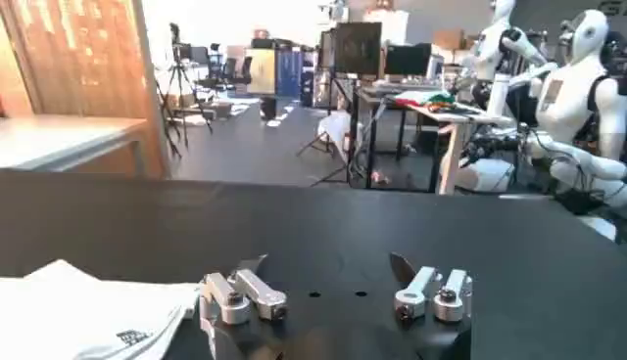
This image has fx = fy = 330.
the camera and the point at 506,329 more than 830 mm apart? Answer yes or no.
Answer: no
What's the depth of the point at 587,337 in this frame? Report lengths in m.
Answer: 0.330 m
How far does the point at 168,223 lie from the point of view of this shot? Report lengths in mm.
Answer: 514 mm
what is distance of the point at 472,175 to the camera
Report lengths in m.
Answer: 2.688 m
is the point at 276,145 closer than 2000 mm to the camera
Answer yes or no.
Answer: no
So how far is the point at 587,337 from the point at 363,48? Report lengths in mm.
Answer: 2111 mm
